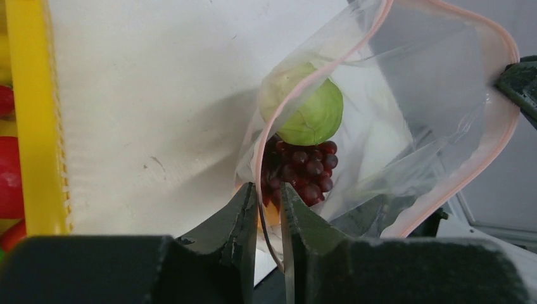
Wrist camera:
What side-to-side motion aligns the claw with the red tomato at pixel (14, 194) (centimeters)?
Around 23.2 cm to the left.
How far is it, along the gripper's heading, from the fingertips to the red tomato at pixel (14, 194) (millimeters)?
About 47 mm along the axis.
